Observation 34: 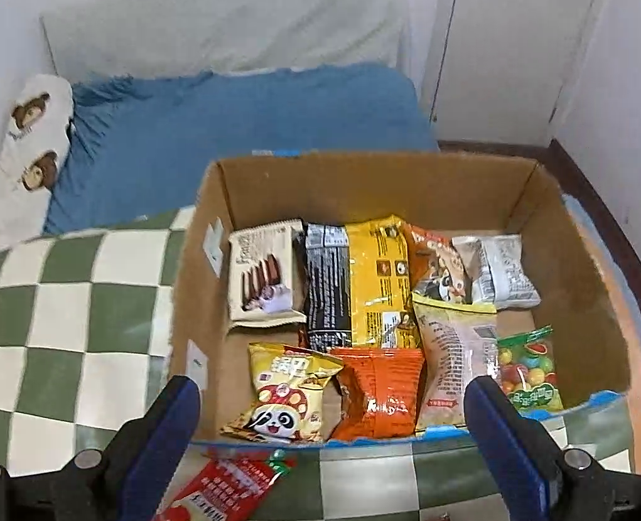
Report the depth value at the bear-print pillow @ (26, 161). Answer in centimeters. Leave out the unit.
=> 93.9
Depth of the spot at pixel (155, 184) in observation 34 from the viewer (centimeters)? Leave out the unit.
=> 98.5
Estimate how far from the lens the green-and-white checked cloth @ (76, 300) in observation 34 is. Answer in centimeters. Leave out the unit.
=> 34.2
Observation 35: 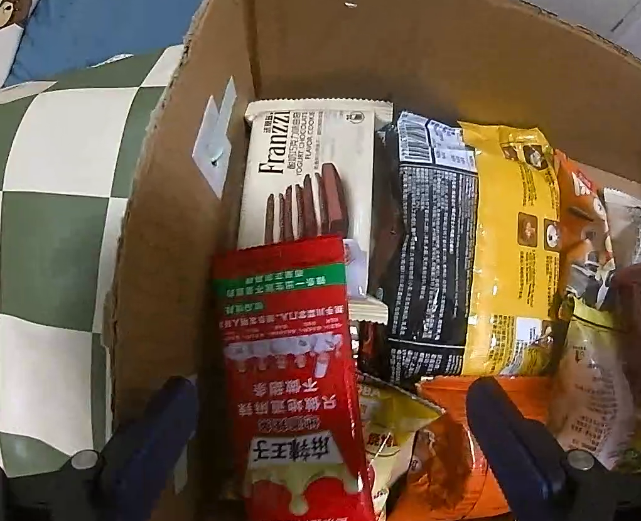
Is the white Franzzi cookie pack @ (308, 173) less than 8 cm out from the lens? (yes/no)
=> no
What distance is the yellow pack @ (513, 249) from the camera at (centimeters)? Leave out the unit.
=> 17.2
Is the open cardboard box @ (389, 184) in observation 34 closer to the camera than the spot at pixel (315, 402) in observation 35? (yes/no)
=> no
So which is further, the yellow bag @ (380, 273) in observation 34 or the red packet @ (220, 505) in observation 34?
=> yellow bag
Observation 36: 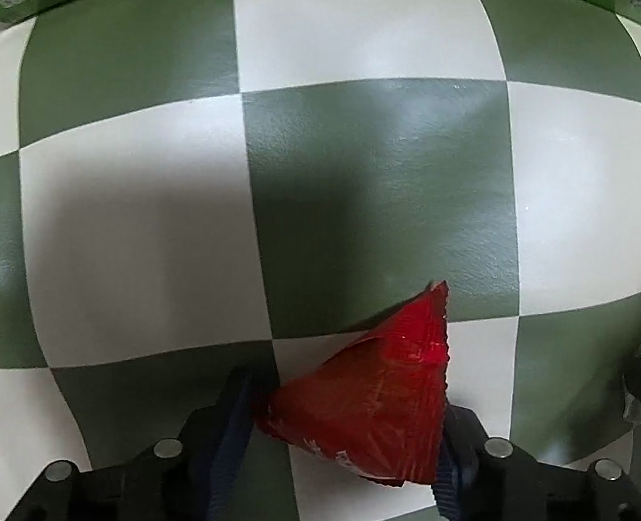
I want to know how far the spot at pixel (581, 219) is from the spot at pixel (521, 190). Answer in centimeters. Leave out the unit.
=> 2.5
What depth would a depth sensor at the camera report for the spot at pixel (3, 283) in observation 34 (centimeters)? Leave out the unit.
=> 34.9
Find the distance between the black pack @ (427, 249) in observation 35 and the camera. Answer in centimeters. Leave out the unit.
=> 16.9
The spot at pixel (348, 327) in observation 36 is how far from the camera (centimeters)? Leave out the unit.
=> 11.3
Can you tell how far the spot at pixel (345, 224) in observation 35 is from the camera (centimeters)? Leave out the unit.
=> 16.9
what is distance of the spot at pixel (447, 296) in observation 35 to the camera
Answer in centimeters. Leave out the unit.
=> 16.6
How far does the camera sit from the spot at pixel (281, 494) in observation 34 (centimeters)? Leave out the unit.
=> 26.5
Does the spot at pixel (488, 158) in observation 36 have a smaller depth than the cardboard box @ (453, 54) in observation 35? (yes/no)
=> yes
